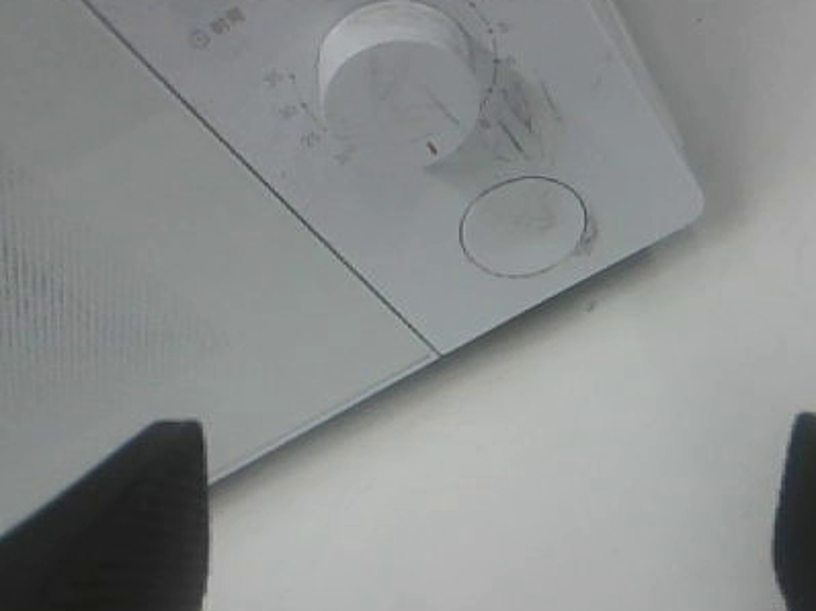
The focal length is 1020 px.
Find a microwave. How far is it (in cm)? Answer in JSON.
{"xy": [242, 85], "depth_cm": 24.3}
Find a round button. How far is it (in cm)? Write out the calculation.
Location: (525, 224)
Edges: (464, 247), (583, 208)
Span in the image = sqrt((583 - 464)^2 + (247 - 208)^2) = 125 px
Actual span: about 3.5 cm
Depth = focal length * actual span / span in the image = 1020 * 3.5 / 125 = 28.6 cm
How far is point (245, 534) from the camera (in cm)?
33.2
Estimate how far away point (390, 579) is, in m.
0.290
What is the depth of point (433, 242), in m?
0.281
